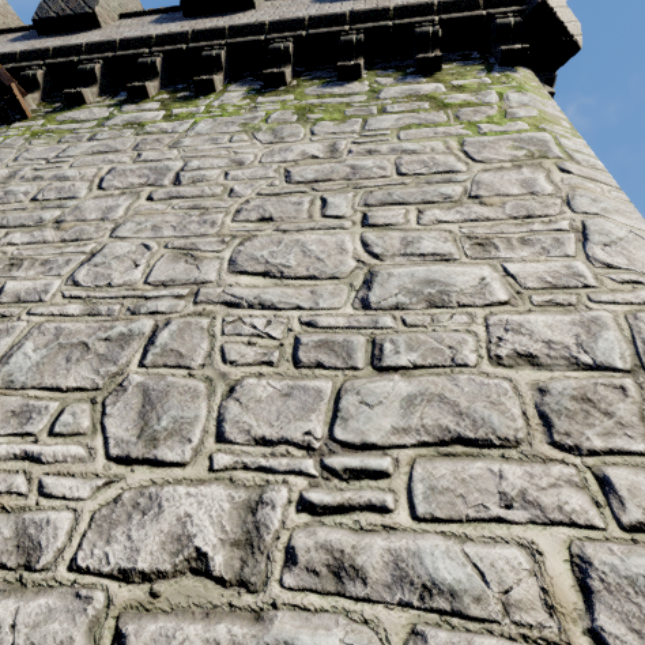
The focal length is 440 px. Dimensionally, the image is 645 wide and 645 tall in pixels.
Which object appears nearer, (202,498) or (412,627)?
(412,627)

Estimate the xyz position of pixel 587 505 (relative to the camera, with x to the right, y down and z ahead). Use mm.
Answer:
(1005, 699, 1684)

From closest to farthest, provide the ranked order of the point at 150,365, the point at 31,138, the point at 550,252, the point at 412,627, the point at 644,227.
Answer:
the point at 412,627 < the point at 150,365 < the point at 550,252 < the point at 644,227 < the point at 31,138

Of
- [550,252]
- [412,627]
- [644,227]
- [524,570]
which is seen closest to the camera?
[412,627]

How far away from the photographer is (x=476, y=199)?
3.35m

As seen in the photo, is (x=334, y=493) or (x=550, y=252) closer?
(x=334, y=493)

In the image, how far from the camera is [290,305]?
105 inches

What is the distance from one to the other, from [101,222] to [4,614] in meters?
2.96

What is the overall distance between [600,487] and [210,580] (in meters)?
1.54

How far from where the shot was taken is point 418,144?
4.14 metres

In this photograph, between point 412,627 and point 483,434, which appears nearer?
point 412,627

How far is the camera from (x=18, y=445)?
2.11m

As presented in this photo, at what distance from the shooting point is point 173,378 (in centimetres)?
233

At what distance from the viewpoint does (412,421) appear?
201 centimetres

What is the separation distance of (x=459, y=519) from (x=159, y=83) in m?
7.07

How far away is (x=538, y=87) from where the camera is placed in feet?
17.2

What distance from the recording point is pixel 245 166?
4193 mm

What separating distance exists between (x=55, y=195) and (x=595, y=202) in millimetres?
4679

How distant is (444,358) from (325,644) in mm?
1361

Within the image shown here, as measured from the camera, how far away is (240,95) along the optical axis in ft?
19.1

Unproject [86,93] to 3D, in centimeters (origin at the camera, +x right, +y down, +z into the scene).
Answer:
(-346, -335, 630)

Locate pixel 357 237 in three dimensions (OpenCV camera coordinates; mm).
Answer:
(244, -606, 3138)

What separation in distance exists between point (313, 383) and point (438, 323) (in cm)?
79
